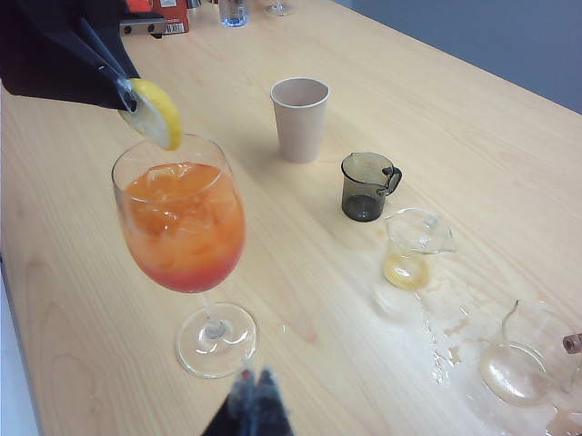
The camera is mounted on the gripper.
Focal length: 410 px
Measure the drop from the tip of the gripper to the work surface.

25.3 cm

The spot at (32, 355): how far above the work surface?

0.0 cm

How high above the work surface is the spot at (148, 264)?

15.4 cm

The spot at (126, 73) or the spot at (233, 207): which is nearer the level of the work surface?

the spot at (233, 207)

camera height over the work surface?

34.7 cm

